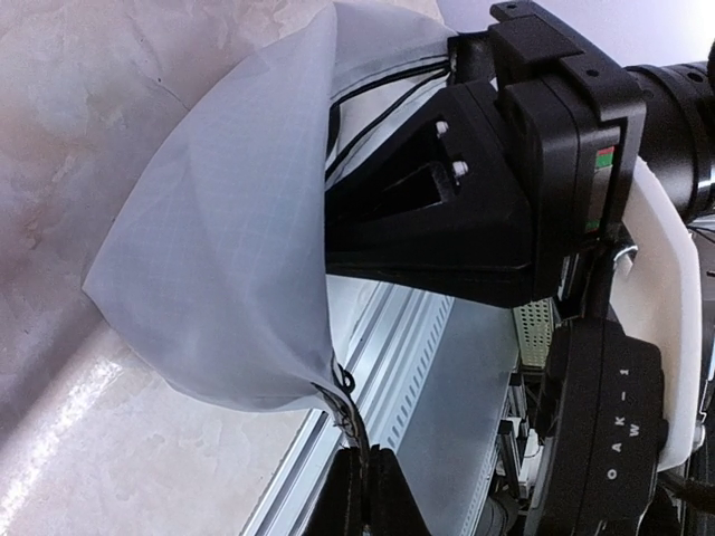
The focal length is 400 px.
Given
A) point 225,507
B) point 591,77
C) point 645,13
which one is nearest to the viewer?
point 591,77

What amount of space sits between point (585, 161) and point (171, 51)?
0.581 feet

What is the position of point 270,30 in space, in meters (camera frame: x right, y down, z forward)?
(-0.054, -0.146, 0.208)

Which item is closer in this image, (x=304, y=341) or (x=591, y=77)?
(x=591, y=77)

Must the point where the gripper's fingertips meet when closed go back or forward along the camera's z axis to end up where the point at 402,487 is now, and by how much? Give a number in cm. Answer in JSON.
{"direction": "back", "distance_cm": 2.2}

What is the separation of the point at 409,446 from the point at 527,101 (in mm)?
345

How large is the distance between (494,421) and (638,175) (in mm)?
674

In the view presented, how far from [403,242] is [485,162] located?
1.19 inches

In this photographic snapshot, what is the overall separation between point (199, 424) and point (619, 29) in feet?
2.32

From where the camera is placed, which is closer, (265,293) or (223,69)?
(265,293)

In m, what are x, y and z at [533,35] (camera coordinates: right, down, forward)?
(0.043, -0.058, 0.079)

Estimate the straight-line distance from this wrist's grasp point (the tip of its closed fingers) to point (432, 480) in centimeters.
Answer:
37.5

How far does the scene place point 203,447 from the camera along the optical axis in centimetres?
16.7

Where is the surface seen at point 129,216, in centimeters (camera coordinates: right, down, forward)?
(-8.6, -2.0, 13.0)

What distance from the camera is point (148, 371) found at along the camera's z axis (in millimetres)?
146

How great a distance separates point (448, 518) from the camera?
1.514 ft

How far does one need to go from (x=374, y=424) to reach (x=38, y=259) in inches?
10.26

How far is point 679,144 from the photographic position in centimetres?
8.8

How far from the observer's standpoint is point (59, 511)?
0.333 feet

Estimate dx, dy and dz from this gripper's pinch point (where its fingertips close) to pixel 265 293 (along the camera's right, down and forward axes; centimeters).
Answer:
(-2.4, -4.5, 0.1)

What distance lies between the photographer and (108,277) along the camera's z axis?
0.12m

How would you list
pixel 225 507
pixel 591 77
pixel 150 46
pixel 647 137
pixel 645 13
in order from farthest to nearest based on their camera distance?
pixel 645 13 → pixel 225 507 → pixel 150 46 → pixel 647 137 → pixel 591 77

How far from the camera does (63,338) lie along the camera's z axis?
116 mm

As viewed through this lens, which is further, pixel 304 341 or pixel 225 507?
pixel 225 507

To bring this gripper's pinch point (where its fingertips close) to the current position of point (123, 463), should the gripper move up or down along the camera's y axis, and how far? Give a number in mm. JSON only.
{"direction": "down", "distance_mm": 31}

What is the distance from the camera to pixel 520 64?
7.7 cm

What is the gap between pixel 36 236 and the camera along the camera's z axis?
0.354ft
